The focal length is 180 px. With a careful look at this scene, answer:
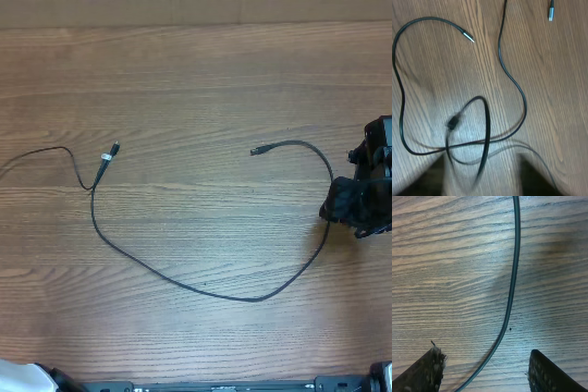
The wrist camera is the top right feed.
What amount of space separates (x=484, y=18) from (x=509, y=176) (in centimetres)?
36.1

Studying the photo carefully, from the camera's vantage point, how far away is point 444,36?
357 millimetres

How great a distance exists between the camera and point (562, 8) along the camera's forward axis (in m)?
0.434

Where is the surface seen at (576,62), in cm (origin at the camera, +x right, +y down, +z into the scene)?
(22.0, -8.9, 45.3)

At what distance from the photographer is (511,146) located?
0.412m

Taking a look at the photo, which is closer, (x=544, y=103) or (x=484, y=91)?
(x=484, y=91)

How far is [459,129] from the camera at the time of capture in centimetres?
37.6

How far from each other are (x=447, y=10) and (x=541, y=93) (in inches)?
10.96

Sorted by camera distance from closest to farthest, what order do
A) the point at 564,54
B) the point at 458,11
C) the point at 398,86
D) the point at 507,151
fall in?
the point at 398,86
the point at 458,11
the point at 507,151
the point at 564,54

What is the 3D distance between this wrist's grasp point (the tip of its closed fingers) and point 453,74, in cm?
29.3

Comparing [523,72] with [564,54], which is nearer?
[523,72]

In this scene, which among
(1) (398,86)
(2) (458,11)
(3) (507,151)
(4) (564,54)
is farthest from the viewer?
(4) (564,54)

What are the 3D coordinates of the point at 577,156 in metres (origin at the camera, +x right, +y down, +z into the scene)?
(0.231, 0.155, 0.469)

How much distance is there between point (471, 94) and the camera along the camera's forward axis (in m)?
0.380

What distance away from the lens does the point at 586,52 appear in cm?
46.0

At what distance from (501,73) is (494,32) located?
0.091 meters

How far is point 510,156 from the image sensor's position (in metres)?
0.413

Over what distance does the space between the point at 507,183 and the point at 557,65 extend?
1.004 ft

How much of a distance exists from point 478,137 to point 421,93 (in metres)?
0.154

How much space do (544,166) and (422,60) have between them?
375 mm

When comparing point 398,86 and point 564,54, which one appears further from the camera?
point 564,54

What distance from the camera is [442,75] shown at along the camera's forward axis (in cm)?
36.1

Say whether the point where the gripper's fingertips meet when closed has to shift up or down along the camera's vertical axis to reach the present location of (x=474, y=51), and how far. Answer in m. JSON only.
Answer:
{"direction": "up", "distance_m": 0.133}

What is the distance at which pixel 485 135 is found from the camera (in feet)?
1.291

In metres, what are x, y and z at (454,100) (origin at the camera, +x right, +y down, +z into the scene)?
(-0.074, 0.005, 0.371)

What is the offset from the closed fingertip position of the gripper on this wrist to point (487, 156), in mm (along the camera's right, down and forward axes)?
(-2, 99, 302)

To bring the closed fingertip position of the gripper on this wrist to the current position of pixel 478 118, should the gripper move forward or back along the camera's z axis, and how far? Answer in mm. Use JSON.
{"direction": "forward", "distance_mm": 292}
